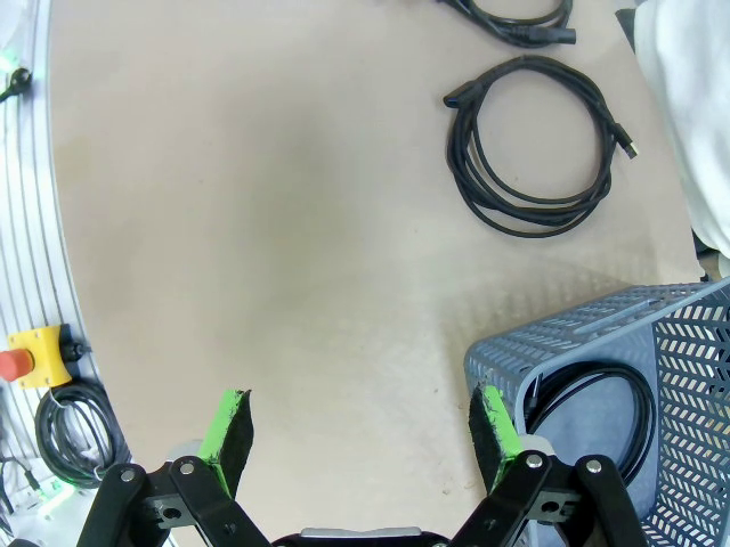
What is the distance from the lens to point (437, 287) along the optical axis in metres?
0.323

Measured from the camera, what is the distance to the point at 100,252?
30.3cm

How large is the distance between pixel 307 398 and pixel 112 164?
0.261 metres

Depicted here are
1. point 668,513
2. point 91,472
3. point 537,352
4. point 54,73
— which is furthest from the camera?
point 91,472

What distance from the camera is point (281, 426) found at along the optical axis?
0.318 meters

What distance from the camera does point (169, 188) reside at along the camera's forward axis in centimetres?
30.5

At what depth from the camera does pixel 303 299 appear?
1.037 feet

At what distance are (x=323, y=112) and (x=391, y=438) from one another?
272 millimetres

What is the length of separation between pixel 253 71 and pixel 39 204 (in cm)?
37.6

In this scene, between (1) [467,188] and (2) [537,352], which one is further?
(1) [467,188]

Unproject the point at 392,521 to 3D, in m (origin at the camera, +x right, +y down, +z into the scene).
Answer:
(0.026, 0.215, 0.328)

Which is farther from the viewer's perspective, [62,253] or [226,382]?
[62,253]

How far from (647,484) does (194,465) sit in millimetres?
479

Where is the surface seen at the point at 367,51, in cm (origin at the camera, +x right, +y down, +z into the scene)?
(0.3, -19.6, 31.3)

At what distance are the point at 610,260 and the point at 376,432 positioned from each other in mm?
260

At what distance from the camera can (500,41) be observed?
32.0 centimetres

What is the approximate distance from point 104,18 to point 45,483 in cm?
59.4

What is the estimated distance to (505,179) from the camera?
324 millimetres

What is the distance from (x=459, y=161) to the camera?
311mm

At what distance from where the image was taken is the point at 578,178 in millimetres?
329

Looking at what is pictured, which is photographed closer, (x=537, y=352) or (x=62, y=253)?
(x=537, y=352)

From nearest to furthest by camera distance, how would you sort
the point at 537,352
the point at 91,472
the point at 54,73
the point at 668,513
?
the point at 537,352
the point at 54,73
the point at 668,513
the point at 91,472

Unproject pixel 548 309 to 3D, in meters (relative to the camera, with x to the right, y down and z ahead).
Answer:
(0.158, 0.023, 0.331)
